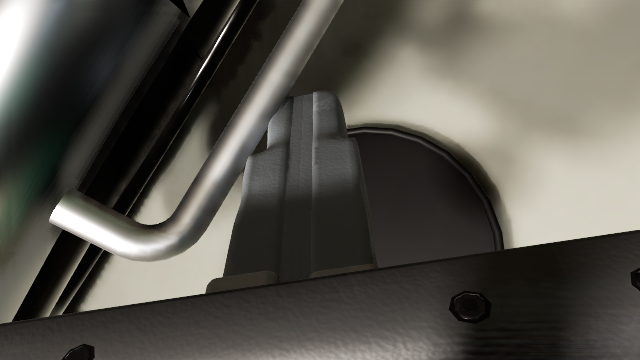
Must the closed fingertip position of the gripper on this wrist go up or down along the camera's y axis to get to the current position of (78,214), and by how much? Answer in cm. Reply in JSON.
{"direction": "down", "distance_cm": 2.6}

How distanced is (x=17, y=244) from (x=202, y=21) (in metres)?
0.093

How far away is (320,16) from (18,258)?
4.08 inches

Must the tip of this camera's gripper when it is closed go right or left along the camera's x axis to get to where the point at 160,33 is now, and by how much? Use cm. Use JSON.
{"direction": "left", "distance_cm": 3.9}

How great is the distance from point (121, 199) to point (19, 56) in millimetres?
408

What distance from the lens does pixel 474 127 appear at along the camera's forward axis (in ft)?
2.025

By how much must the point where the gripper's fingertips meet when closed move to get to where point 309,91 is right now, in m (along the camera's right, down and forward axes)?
(-0.012, -0.111, 0.567)

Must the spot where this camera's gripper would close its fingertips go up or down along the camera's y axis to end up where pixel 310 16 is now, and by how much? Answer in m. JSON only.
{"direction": "up", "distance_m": 0.028}

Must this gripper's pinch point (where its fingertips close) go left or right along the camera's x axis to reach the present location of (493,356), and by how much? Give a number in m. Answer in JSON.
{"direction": "right", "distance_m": 0.021}

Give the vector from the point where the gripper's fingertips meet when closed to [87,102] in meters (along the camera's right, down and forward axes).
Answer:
(-0.053, -0.001, -0.033)

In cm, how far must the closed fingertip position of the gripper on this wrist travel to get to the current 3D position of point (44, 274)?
11.9

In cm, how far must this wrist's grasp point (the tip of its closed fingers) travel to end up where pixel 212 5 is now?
6.1

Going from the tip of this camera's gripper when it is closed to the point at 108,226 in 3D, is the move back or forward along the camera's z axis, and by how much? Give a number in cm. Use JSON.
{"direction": "back", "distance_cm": 2.6}

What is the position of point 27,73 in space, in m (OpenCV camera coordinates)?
(-0.065, -0.024, 0.110)

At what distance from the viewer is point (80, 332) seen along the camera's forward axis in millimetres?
68

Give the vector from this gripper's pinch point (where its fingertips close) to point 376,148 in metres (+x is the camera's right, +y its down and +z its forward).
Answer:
(0.075, -0.023, 0.481)

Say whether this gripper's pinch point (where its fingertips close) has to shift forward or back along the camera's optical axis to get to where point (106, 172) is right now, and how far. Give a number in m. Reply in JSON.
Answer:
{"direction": "forward", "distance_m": 0.021}

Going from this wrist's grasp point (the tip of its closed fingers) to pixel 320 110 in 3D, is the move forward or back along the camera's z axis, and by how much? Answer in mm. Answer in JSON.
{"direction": "back", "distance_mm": 18}

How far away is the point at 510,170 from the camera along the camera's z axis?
58.6 centimetres

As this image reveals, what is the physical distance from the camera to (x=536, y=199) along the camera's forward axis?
0.566 m
